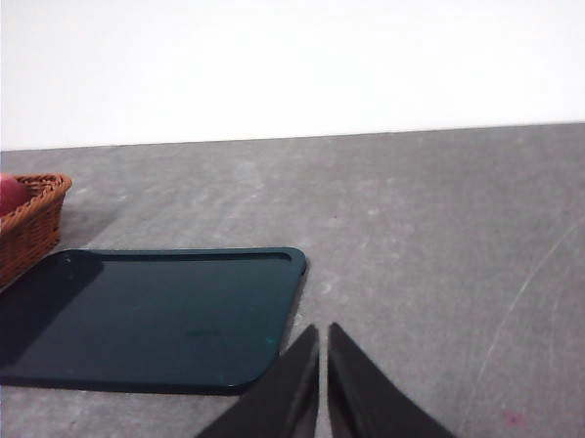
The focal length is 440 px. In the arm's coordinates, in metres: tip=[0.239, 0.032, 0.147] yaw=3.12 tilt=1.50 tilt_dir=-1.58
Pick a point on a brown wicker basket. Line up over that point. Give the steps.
Brown wicker basket: pixel (29, 229)
Where the gripper would land: below the image
Offset right in the image ≈ -0.294 m
Offset up in the image ≈ 0.288 m
Image right, in the arm's axes = (cos(yaw), sin(yaw)) = (cos(3.12), sin(3.12)) = (-1.000, 0.022)
Image up, in the arm's axes = (-sin(yaw), cos(yaw)) = (-0.022, -1.000)
Move = offset right * image right + offset up * image up = -0.294 * (-1.000, 0.022) + 0.288 * (-0.022, -1.000) = (0.288, -0.294) m
Target = tip + move = (0.239, 0.032) + (0.288, -0.294) = (0.527, -0.262) m
Length of the move = sqrt(0.288^2 + (-0.294)^2) = 0.412 m
Lined up already (within 0.02 m)? 0.412 >= 0.02, so no
